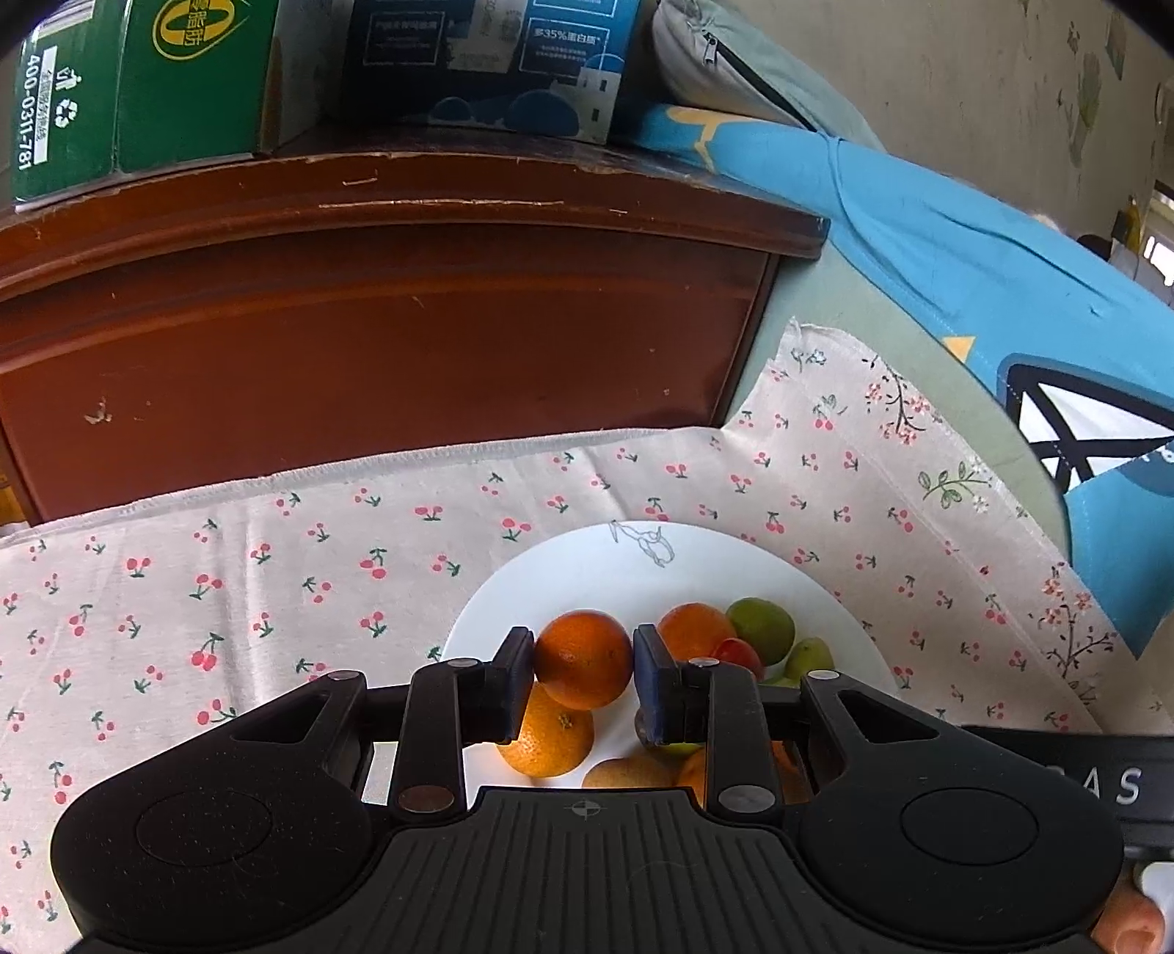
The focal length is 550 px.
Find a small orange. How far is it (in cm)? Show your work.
Location: (585, 650)
Endpoints: (583, 610), (583, 709)
Span in the image = 709 - 610 = 99 px
True span ≈ 2.7 cm
Distance = focal length × true span / span in the image = 550 × 2.7 / 99 = 15.0 cm
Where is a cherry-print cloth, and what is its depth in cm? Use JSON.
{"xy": [152, 621], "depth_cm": 17.9}
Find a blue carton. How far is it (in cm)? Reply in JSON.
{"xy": [540, 67], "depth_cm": 32.6}
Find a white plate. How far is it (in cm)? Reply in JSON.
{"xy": [625, 571], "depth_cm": 25.1}
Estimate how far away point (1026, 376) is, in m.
0.20
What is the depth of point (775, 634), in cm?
21.6
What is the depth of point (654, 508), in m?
0.30
